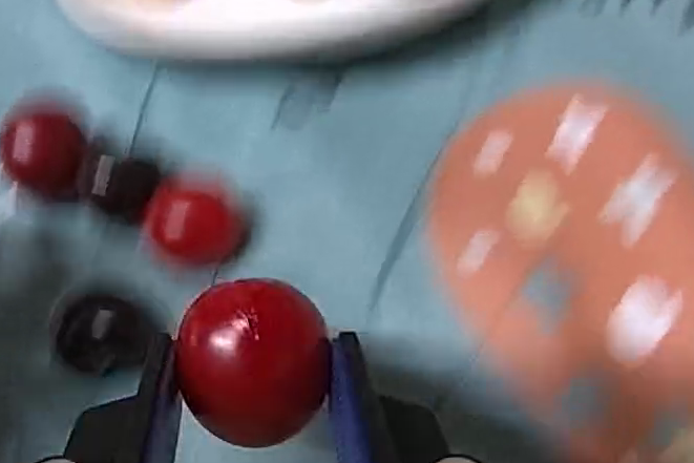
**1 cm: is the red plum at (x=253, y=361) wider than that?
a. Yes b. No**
a. Yes

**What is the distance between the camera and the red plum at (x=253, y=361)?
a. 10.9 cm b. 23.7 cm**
a. 10.9 cm

